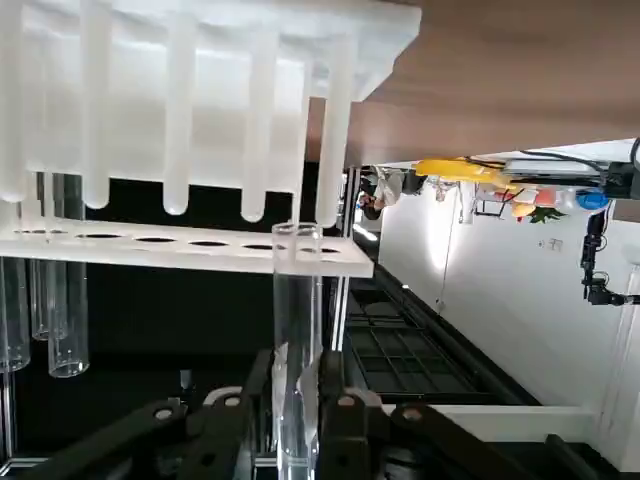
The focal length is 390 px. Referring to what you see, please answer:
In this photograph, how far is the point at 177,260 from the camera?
156mm

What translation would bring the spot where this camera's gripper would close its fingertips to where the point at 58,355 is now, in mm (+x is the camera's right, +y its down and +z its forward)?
(-111, -1, 18)

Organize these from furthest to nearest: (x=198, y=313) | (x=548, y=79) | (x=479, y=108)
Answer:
(x=198, y=313) > (x=479, y=108) > (x=548, y=79)

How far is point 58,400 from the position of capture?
139.7 cm

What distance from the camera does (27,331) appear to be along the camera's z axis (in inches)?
6.74

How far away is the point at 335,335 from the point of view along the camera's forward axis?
56.64 inches

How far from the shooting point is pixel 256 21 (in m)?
0.125

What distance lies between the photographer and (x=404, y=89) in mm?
226

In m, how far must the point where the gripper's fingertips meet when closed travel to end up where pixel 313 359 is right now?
0.019

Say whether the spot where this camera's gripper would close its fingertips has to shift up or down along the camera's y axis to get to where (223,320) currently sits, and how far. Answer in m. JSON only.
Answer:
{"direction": "down", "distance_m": 0.226}

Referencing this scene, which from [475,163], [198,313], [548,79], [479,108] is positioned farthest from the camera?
[198,313]

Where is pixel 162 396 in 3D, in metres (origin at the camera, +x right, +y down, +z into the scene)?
(-0.597, 0.567, 1.445)

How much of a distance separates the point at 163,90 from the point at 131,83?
0.042 feet

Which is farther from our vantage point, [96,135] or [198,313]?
[198,313]

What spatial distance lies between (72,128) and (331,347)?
137.2cm

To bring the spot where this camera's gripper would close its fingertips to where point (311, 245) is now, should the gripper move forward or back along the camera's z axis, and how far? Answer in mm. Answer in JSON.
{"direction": "back", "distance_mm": 19}

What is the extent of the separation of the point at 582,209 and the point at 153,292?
1.307 m

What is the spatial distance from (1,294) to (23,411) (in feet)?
5.407

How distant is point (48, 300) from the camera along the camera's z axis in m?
0.170

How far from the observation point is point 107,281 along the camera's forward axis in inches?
52.75

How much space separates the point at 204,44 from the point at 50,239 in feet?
0.337

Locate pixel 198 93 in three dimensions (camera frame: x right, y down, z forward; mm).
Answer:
(-53, -66, 167)

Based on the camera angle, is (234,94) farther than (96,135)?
Yes

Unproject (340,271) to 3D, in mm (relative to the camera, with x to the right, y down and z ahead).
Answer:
(8, 11, 163)

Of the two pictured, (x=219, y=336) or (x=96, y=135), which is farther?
(x=219, y=336)

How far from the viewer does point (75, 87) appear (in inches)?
6.34

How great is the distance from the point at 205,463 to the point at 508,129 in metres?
0.346
